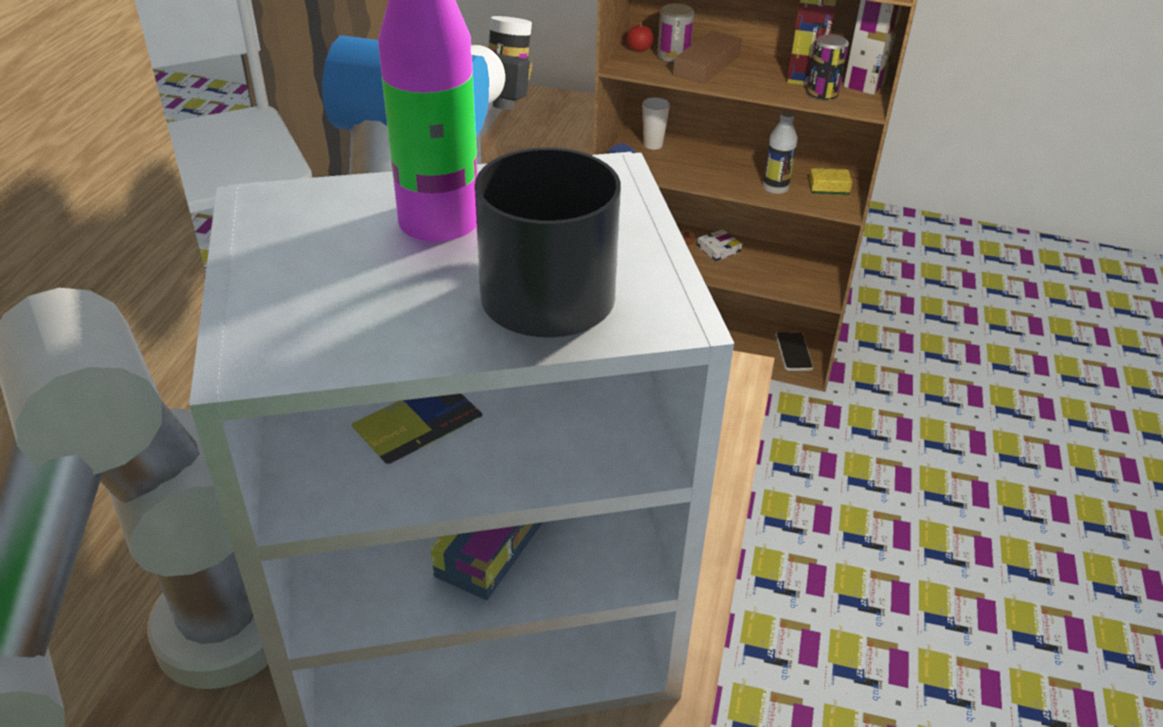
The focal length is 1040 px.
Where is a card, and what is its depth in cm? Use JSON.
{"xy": [414, 423], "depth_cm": 79.0}
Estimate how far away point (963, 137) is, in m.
3.092
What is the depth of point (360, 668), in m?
0.929
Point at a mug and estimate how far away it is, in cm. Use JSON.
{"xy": [547, 256], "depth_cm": 62.5}
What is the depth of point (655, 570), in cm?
85.4
